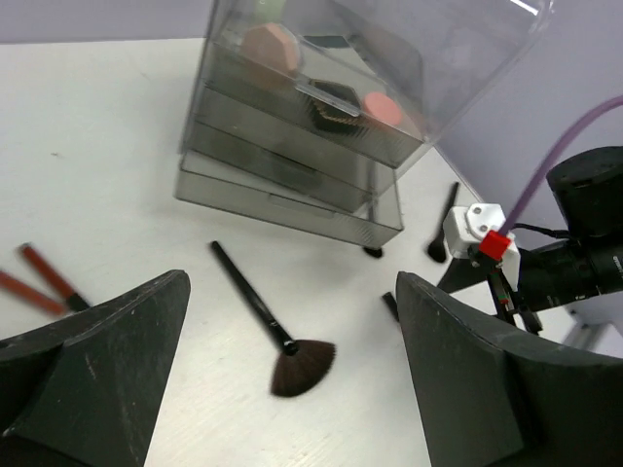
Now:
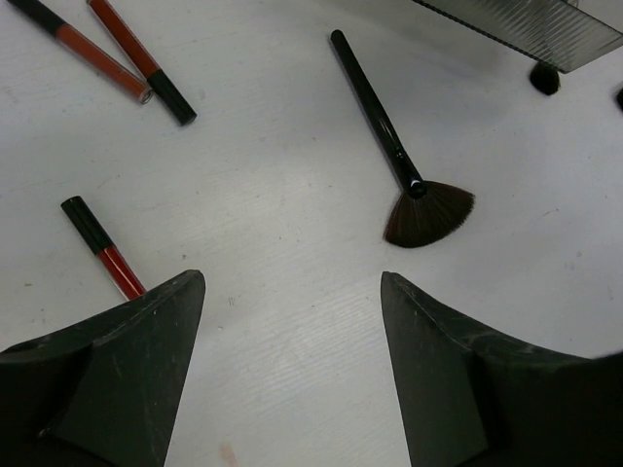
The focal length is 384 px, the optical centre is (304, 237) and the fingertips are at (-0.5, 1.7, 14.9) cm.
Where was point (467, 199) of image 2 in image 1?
[330, 349]
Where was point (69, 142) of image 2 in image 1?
out of view
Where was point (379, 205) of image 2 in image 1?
[262, 367]
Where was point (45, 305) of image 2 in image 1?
out of view
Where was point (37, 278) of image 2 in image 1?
out of view
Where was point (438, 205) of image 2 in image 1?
[308, 358]
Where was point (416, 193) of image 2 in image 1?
[290, 351]
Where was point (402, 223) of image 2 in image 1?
[283, 377]
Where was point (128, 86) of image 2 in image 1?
[50, 308]
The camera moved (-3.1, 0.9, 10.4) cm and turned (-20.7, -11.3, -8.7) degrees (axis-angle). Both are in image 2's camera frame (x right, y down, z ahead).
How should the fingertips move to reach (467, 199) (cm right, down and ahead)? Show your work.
Same point in image 1: (330, 349)
Lens distortion: small
Corrected for the turn = (330, 349) rotated by (20.7, 11.3, 8.7) degrees = (399, 217)
Parallax in x = 399 - 467 = -68 px
Pixels from centre = 399 - 304 = 95 px
Depth = (focal length * move right - pixels from centre * move ahead) / parallax = (384 * (-3.1) - 95 * 10.4) / (-68) = (-1190.4 - 988) / (-68) = -2178.4 / (-68) = 32.0 cm
Right of the camera: about 13.8 cm
Down from the camera: about -3.1 cm
From the fingertips = (right, down, depth) - fingertips = (13.8, -3.1, 32.0) - (-0.5, 1.7, 14.9) = (14.3, -4.8, 17.1) cm
Between the fingers? no
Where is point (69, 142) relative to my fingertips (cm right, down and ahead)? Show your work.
Same point in image 1: out of view, so can't triangulate
Estimated depth: about 25.0 cm
Right of the camera: about -15.5 cm
Down from the camera: about -6.3 cm
From the fingertips = (right, down, depth) - fingertips = (-15.5, -6.3, 25.0) - (-0.5, 1.7, 14.9) = (-15.0, -8.0, 10.1) cm
Between the fingers? no
